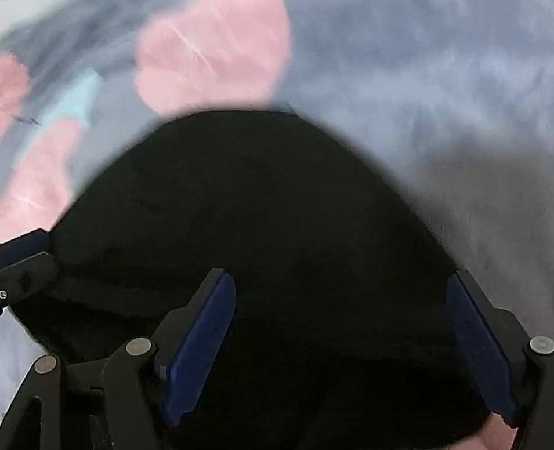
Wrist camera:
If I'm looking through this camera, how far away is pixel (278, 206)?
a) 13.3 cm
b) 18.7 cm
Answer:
b
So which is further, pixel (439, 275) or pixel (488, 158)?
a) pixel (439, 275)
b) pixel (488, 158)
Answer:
b
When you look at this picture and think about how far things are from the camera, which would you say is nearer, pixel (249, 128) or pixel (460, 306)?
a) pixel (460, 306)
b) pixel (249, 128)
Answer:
a
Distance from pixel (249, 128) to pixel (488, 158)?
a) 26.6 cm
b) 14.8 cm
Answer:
b
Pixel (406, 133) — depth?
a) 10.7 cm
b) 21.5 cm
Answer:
b
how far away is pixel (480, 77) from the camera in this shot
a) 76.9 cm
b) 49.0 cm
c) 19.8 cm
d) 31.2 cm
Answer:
c
